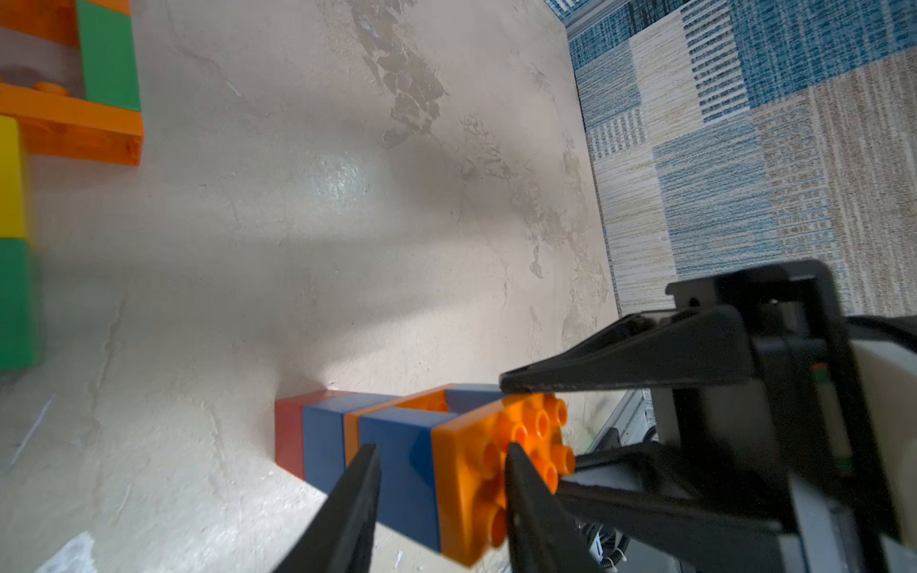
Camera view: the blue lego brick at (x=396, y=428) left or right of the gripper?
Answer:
Pretty sure it's left.
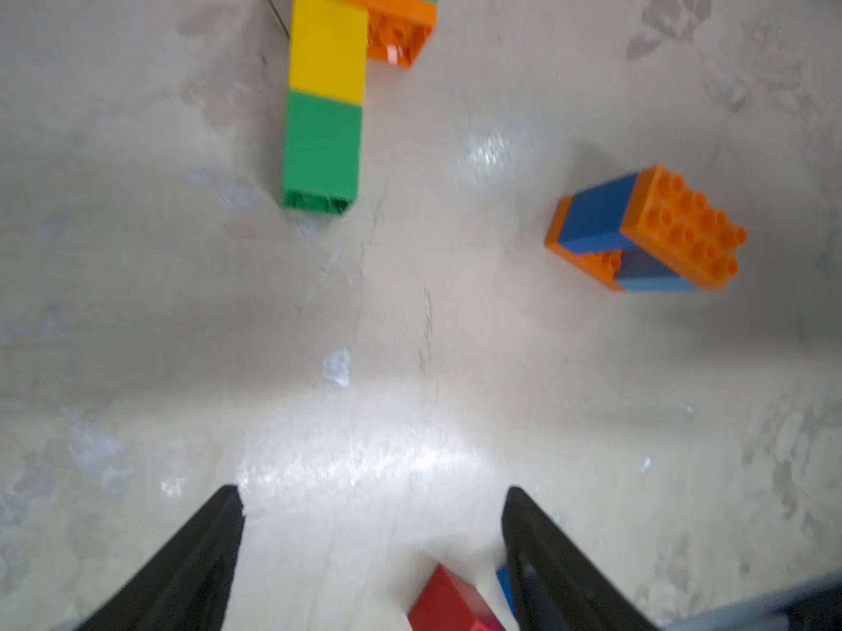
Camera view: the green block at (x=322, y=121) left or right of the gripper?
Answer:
Pretty sure it's left.
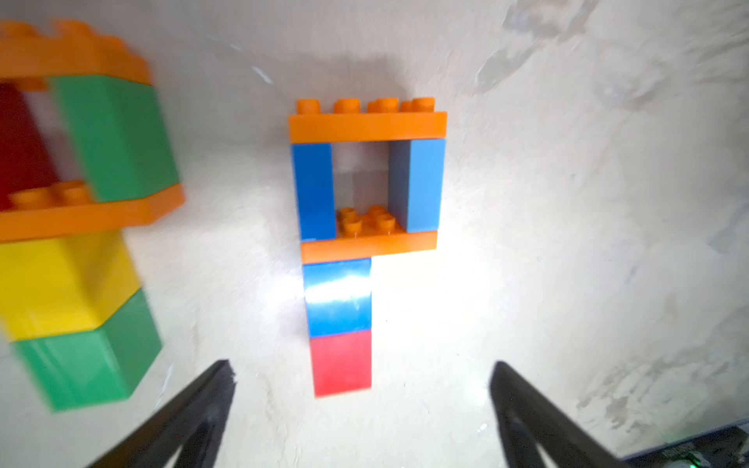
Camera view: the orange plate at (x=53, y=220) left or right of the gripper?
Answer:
Pretty sure it's left.
